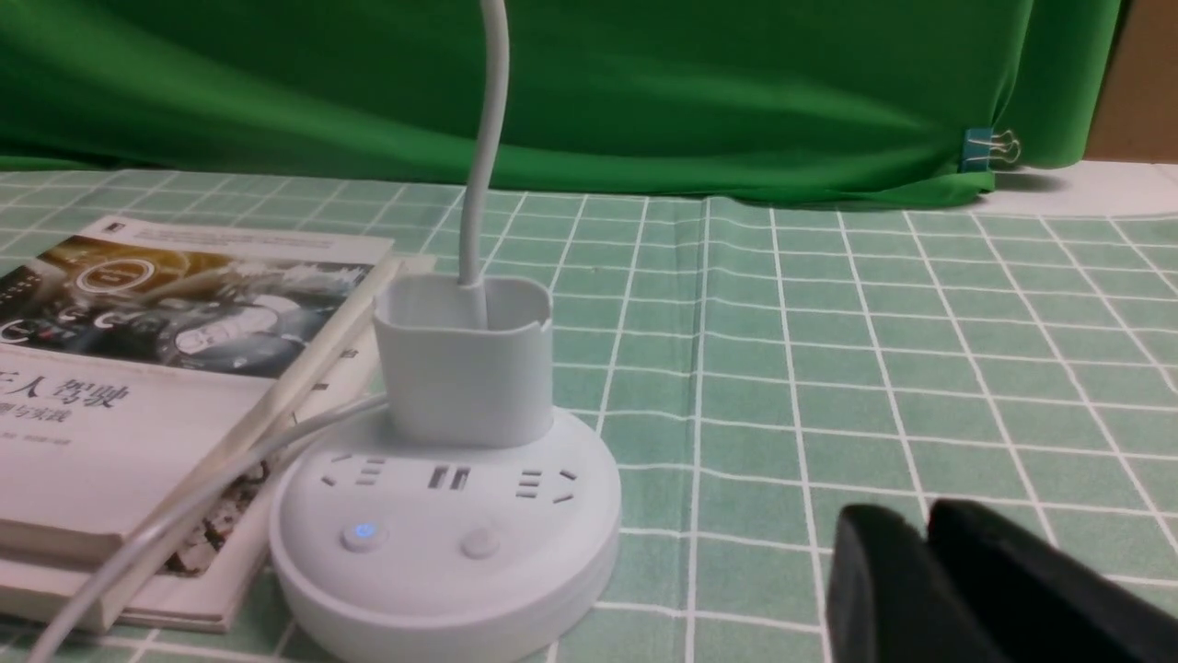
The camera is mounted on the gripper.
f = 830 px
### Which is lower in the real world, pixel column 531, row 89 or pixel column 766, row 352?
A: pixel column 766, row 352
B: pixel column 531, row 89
A

